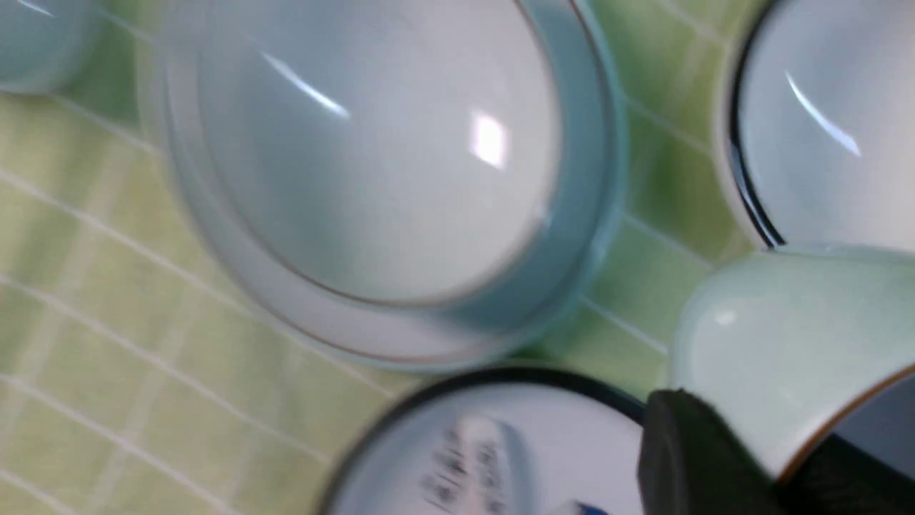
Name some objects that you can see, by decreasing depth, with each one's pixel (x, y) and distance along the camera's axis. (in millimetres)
white plate with black rim: [517, 440]; 277 mm
white bowl: [43, 43]; 269 mm
white bowl: [815, 129]; 256 mm

